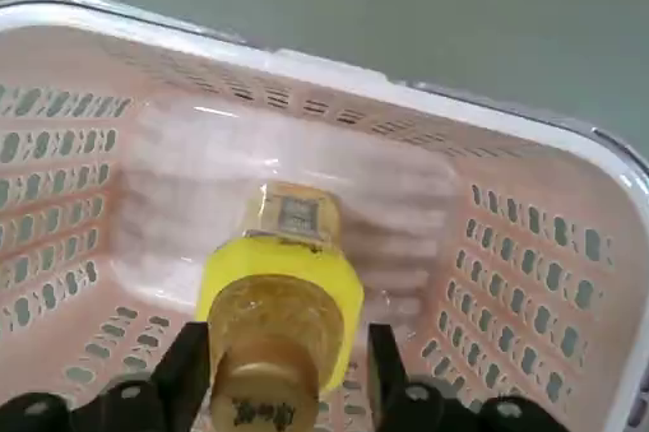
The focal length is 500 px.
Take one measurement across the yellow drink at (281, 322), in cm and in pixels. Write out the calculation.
Real size ≈ 5.8 cm
Edge pixels: (197, 306), (355, 336)
Size in pixels = √((355 − 197)² + (336 − 306)²) = 161 px
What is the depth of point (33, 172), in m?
0.241
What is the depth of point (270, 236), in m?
0.192
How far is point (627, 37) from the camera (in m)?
0.342
